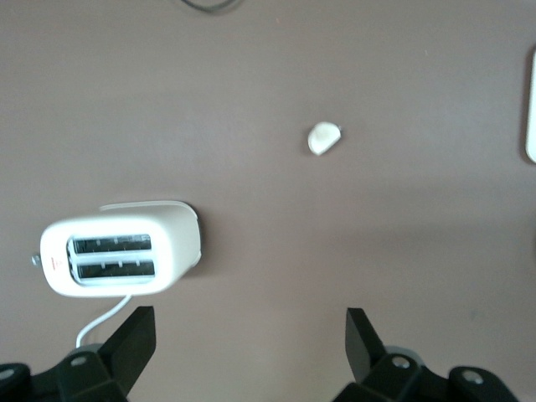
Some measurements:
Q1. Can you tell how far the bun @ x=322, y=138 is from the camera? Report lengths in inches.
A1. 23.2 inches

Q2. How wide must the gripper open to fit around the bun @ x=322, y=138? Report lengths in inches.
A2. 2.5 inches

